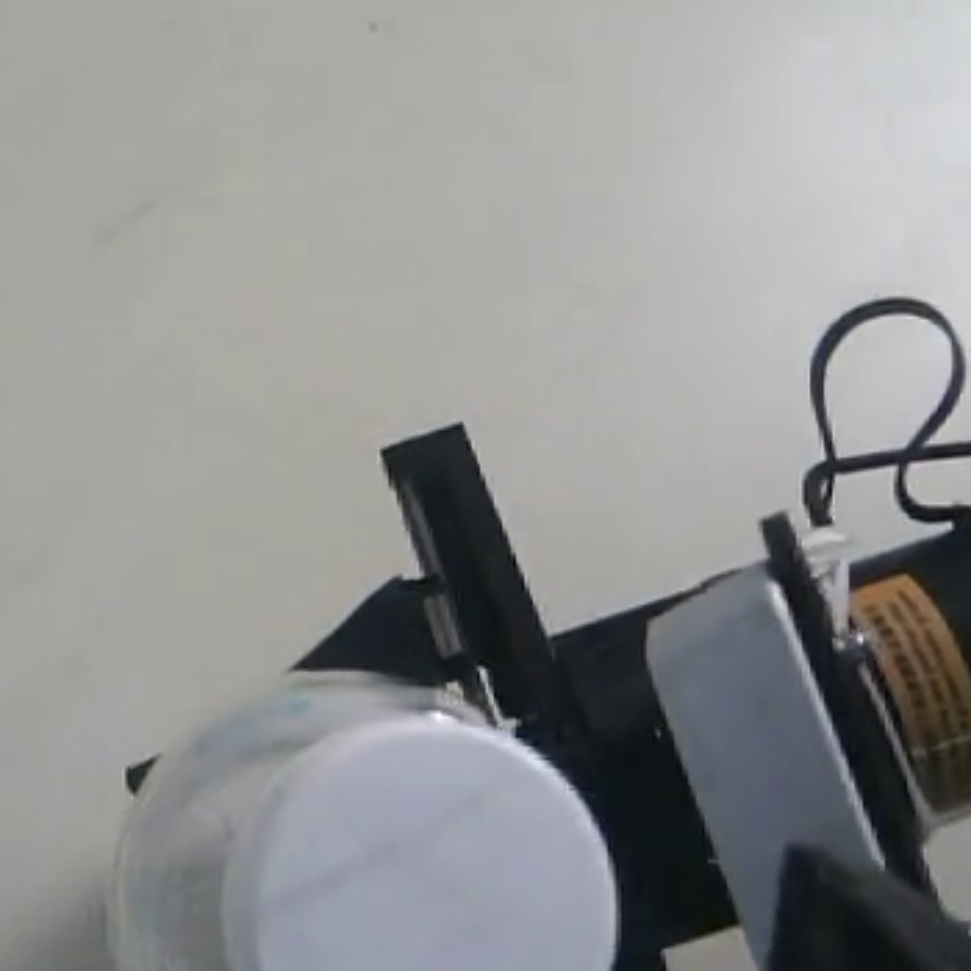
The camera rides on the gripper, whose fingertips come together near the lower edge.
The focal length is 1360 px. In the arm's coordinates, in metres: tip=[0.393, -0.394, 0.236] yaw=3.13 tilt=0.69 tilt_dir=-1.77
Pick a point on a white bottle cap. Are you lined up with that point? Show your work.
White bottle cap: pixel (417, 894)
Where the gripper would land if lowered vertically: (344, 948)
Gap right in the image ~ 0.007 m
Gap up in the image ~ 0.005 m
Image right, in the arm's axes = (cos(yaw), sin(yaw)) = (cos(3.13), sin(3.13)) = (-1.000, 0.012)
Image up, in the arm's axes = (-sin(yaw), cos(yaw)) = (-0.012, -1.000)
Move = gap right * image right + gap up * image up = 0.007 * (-1.000, 0.012) + 0.005 * (-0.012, -1.000) = (-0.007, -0.005) m
Target = tip + move = (0.393, -0.394) + (-0.007, -0.005) = (0.386, -0.399) m
Distance to move = sqrt((-0.007)**2 + (-0.005)**2) = 0.009 m
Lined up (within 0.02 m)? 0.009 < 0.02, so yes
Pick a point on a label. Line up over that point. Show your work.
Label: pixel (922, 667)
Where the gripper would land if lowered vertically: (344, 948)
Gap right in the image ~ 0.116 m
Gap up in the image ~ 0.053 m
Image right, in the arm's axes = (cos(yaw), sin(yaw)) = (cos(3.13), sin(3.13)) = (-1.000, 0.012)
Image up, in the arm's axes = (-sin(yaw), cos(yaw)) = (-0.012, -1.000)
Move = gap right * image right + gap up * image up = 0.116 * (-1.000, 0.012) + 0.053 * (-0.012, -1.000) = (-0.117, -0.052) m
Target = tip + move = (0.393, -0.394) + (-0.117, -0.052) = (0.276, -0.446) m
Distance to move = sqrt((-0.117)**2 + (-0.052)**2) = 0.128 m
Already lined up (within 0.02 m)? 0.128 >= 0.02, so no
